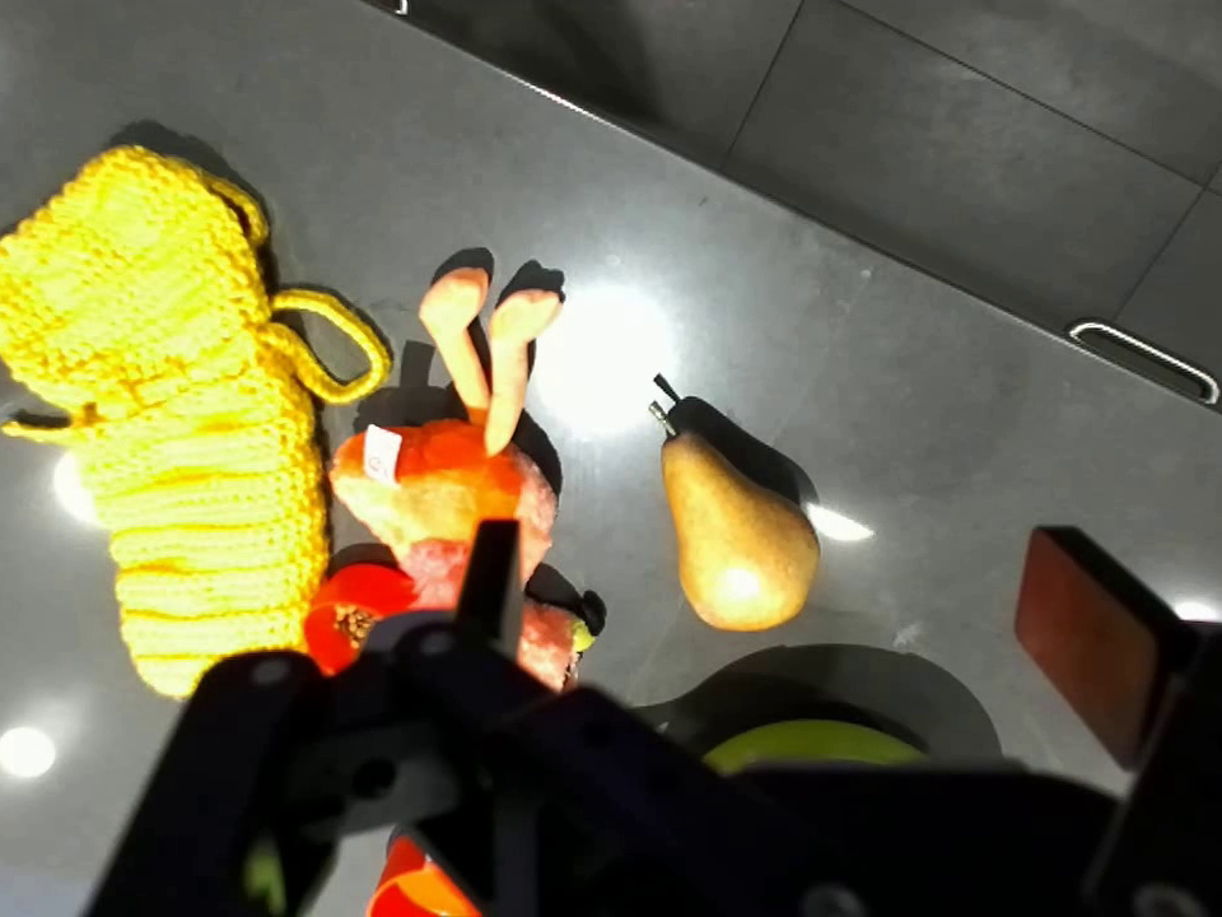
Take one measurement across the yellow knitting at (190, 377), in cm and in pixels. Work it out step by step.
Actual size ≈ 22.8 cm
Opposite edges: (77, 174), (313, 598)
Size in pixels = sqrt((313 - 77)^2 + (598 - 174)^2) = 485 px
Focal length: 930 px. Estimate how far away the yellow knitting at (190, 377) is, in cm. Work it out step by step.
Depth = focal length * actual size / size in pixels = 930 * 22.8 / 485 = 43.7 cm
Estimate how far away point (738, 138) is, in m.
1.30
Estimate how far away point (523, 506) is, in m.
0.43
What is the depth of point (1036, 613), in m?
0.16
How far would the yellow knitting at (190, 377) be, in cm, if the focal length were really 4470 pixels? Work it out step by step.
Depth = focal length * actual size / size in pixels = 4470 * 22.8 / 485 = 210.1 cm
